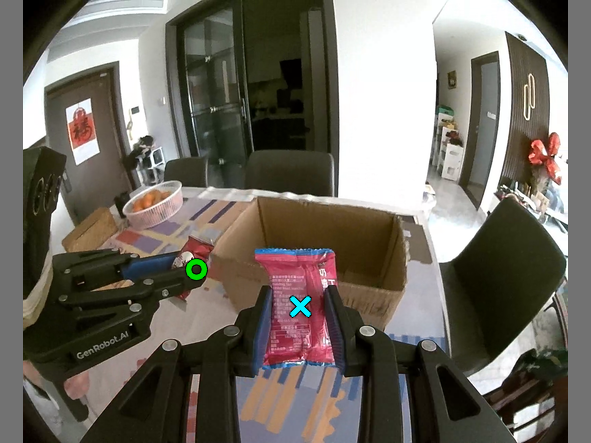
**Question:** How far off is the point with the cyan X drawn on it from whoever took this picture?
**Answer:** ~0.11 m.

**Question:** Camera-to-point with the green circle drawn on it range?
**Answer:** ~0.14 m.

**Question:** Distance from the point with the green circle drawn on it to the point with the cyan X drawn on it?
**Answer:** ~0.08 m.

